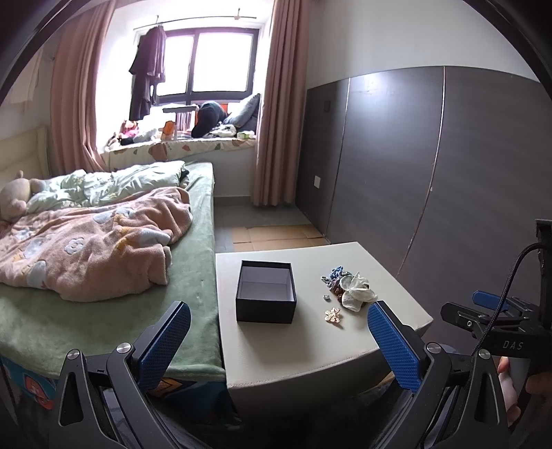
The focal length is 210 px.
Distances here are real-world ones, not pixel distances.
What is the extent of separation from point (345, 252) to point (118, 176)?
1143 millimetres

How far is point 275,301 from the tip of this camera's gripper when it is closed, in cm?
22.0

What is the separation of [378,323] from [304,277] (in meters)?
0.398

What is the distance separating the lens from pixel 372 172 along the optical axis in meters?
1.009

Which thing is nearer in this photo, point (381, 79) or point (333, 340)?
point (333, 340)

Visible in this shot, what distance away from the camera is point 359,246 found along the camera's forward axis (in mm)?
629

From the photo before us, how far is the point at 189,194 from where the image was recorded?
0.949 m

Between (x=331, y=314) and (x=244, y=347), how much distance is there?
0.181 metres

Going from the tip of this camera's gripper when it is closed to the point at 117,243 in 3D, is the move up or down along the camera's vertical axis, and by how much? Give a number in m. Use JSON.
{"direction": "up", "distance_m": 0.027}

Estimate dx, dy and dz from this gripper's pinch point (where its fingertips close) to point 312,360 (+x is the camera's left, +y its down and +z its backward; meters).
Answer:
(-0.057, 0.158, -0.168)

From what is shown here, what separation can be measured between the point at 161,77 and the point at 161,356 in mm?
2616

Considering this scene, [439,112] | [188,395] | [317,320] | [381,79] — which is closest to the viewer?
[188,395]

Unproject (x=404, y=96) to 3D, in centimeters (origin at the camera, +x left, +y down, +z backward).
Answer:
(-58.2, -65.4, -67.5)

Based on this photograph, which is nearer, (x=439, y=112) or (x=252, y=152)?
(x=439, y=112)

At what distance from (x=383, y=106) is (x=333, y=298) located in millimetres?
989

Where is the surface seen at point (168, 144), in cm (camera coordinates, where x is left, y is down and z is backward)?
(95.8, -83.7, -155.9)

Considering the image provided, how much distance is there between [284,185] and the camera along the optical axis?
194.9 cm

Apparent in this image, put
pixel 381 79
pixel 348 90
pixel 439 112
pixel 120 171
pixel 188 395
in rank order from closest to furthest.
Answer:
pixel 188 395 < pixel 439 112 < pixel 381 79 < pixel 120 171 < pixel 348 90

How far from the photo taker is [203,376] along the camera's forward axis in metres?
0.256

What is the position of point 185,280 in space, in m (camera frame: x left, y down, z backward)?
(0.207, 0.091, -0.440)

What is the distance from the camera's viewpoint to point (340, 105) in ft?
3.871

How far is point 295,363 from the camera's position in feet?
0.963

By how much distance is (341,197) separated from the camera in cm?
133.5

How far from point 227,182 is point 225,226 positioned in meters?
0.503

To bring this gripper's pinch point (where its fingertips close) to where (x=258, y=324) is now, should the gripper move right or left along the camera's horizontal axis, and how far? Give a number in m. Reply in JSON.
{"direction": "left", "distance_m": 0.033}

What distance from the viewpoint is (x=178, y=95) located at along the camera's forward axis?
80.11 inches

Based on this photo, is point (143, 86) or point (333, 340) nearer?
point (333, 340)
